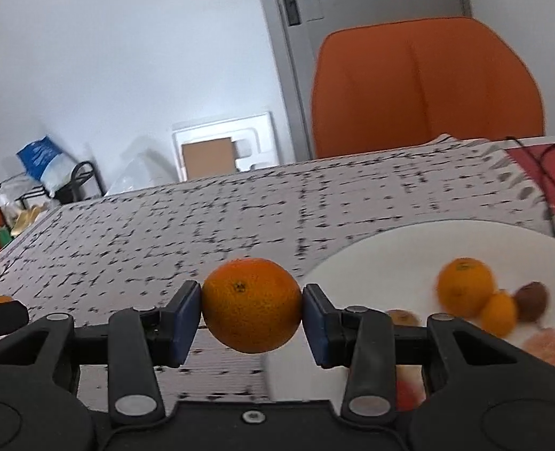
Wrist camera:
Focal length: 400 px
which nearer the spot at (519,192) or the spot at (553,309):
The spot at (553,309).
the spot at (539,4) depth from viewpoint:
0.854 m.
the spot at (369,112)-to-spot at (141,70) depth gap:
0.946 m.
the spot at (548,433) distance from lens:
0.045 m.
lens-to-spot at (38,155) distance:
1.688 m.
